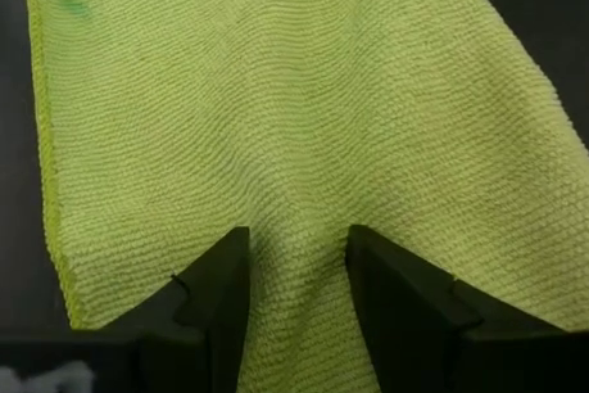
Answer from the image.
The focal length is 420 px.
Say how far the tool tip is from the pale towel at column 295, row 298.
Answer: 0.015 meters.
